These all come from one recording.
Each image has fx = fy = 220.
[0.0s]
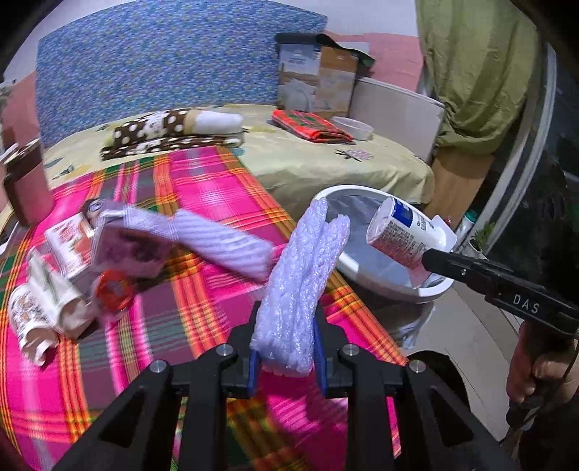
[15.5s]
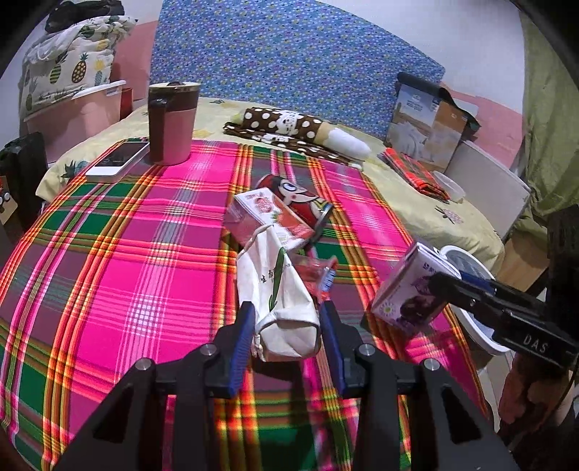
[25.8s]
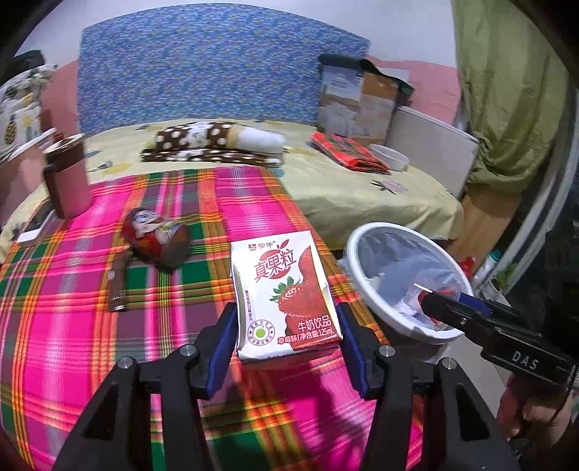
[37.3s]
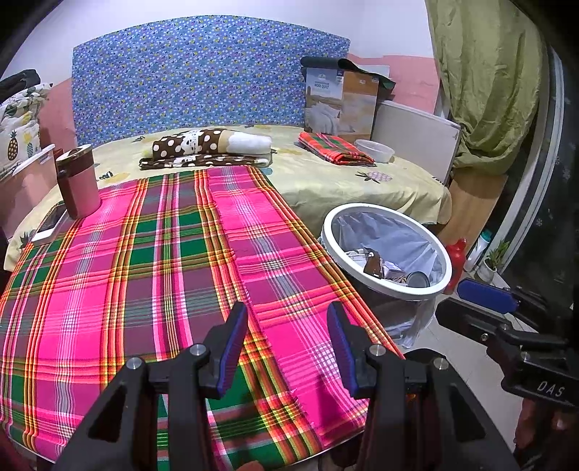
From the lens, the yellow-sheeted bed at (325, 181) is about 71 cm away.
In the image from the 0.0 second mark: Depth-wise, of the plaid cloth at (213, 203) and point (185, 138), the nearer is the plaid cloth at (213, 203).
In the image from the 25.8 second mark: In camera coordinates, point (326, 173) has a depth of 74 cm.
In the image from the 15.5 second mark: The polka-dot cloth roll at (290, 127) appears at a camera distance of 67 cm.
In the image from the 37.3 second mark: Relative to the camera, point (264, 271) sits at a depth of 27 cm.
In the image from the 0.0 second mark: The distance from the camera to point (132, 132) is 51 cm.
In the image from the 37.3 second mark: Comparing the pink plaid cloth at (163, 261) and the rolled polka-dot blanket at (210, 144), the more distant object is the rolled polka-dot blanket.
